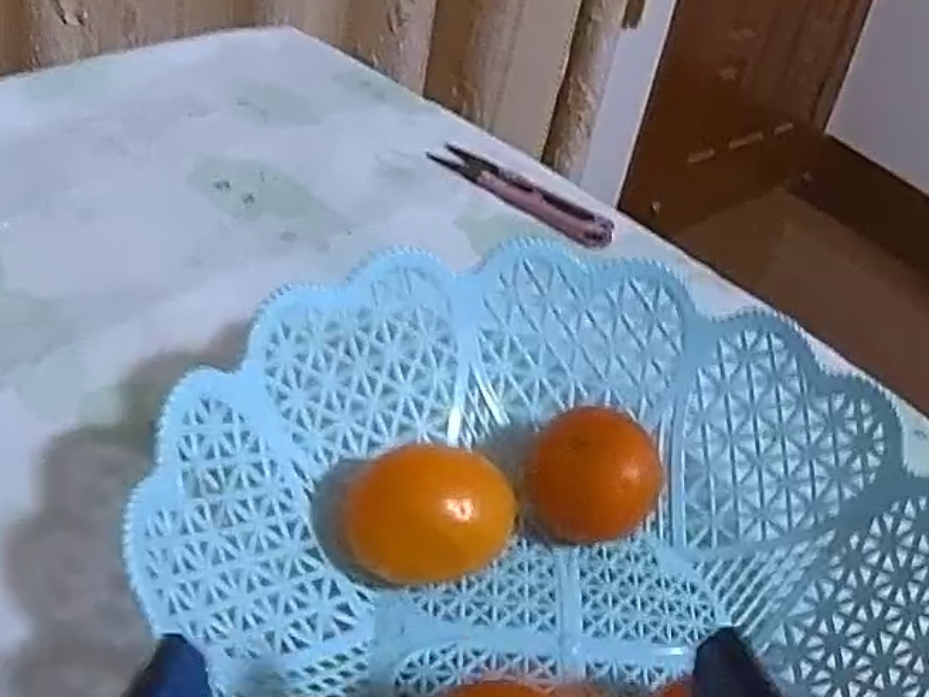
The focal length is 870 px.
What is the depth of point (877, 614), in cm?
21.9
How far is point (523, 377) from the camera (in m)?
0.27
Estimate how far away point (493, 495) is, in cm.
22.0
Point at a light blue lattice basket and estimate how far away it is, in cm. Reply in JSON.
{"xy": [793, 529], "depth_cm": 24.7}
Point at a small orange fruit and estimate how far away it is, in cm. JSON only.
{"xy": [424, 509], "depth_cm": 21.4}
